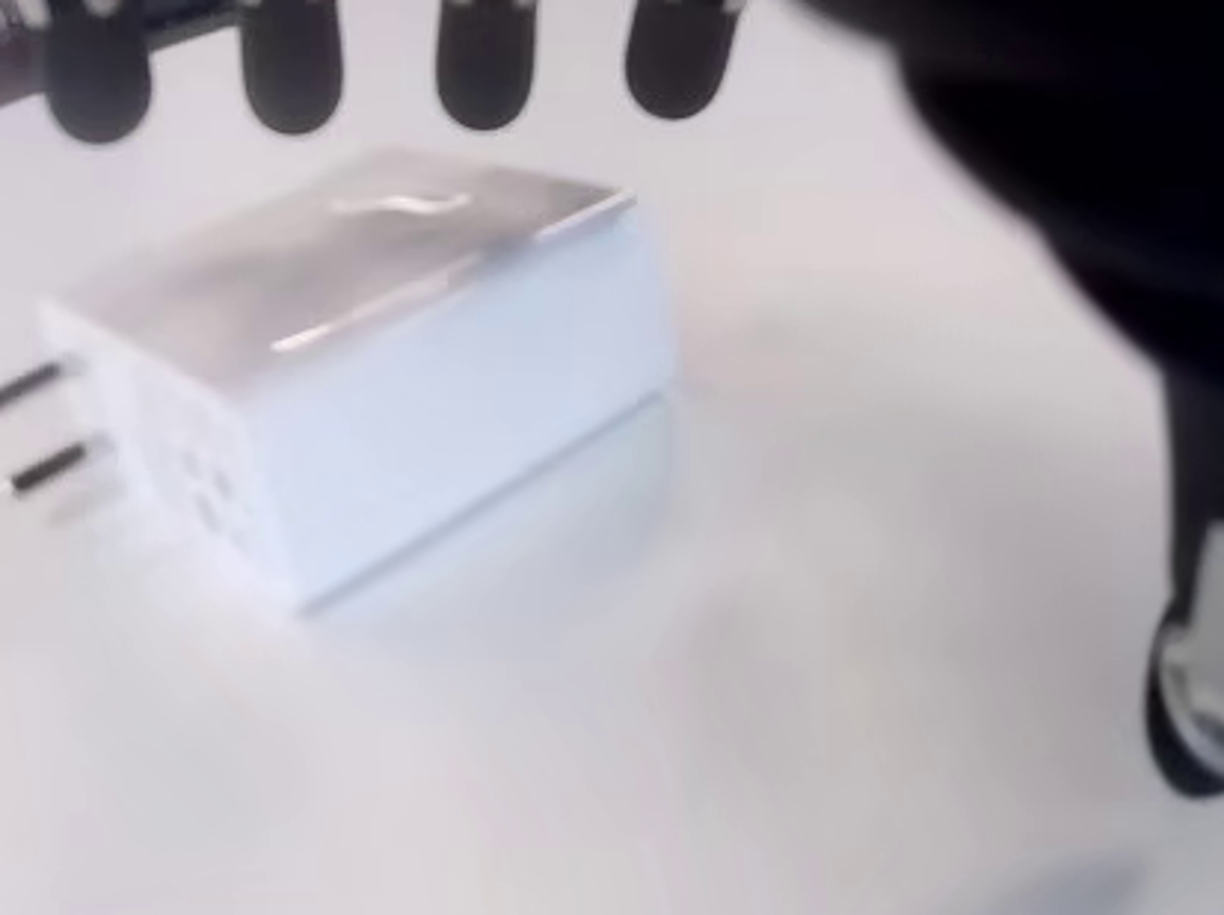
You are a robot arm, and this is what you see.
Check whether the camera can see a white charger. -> yes
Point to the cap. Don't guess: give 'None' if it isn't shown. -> None
